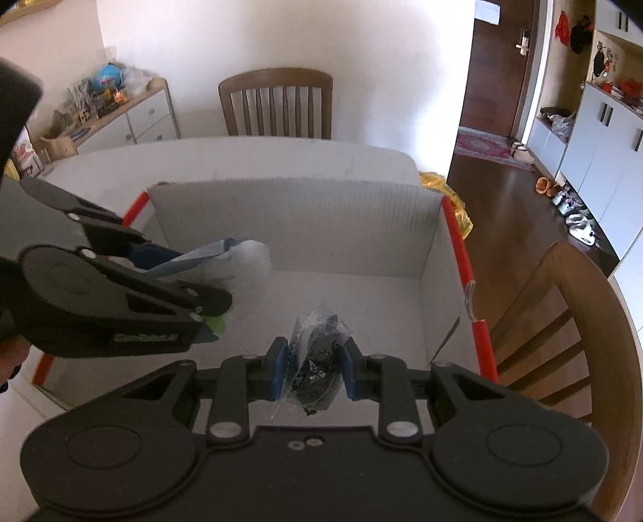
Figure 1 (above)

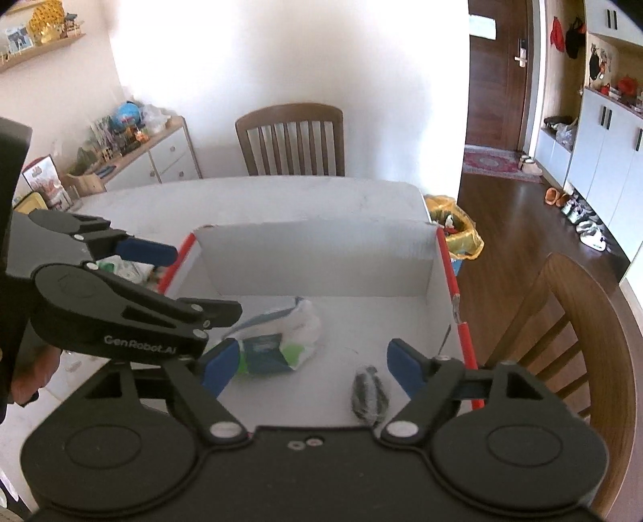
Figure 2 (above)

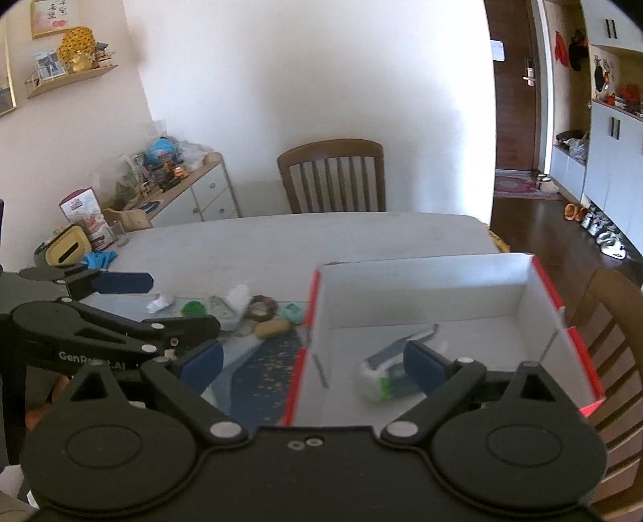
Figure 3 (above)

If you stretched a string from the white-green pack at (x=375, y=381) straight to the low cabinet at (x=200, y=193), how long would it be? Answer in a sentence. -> They're about 116.0 centimetres apart.
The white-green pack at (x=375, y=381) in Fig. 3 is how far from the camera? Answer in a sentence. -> I'd estimate 28.2 centimetres.
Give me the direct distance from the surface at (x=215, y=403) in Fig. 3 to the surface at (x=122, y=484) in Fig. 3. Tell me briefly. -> Around 35.6 centimetres.
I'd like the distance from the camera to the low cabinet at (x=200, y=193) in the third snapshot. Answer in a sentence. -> I'd estimate 119.3 centimetres.
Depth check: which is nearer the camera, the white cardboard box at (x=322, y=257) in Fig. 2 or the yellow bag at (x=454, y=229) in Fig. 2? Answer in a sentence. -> The nearer one is the white cardboard box.
